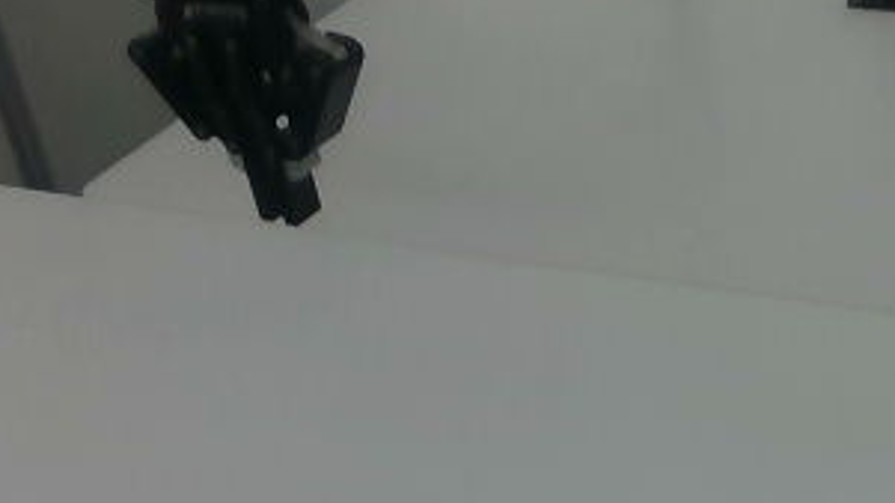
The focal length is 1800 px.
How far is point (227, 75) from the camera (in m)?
0.866
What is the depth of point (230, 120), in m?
0.881
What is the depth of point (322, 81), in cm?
83.3
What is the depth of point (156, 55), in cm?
88.6
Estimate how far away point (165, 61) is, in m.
0.883
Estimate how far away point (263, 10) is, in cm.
83.0
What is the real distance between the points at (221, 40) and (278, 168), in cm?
7.1
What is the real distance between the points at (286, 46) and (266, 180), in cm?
8.8
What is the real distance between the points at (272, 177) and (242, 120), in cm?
3.2
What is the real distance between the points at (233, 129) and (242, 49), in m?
0.055
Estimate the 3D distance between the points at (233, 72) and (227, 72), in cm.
1.2
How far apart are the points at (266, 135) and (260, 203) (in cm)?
4.5
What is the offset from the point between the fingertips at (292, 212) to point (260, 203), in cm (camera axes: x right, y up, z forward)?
-1.5, 0.4, -0.8
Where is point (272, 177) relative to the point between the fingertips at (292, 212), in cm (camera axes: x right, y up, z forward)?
-0.9, 1.7, -0.7
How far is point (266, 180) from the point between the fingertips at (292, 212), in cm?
2.2
